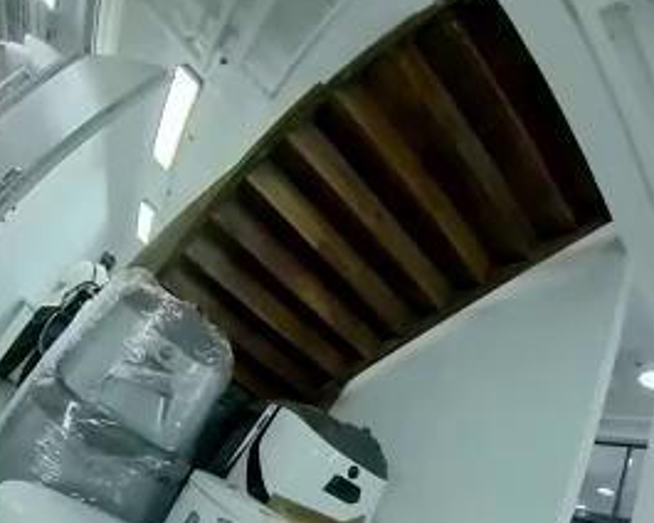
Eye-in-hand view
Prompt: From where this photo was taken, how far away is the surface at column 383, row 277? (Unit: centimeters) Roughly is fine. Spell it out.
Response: Two hundred eight centimetres.

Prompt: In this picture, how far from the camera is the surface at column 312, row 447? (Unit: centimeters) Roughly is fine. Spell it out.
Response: One hundred twenty-four centimetres.

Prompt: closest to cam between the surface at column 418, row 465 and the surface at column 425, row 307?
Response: The surface at column 418, row 465.

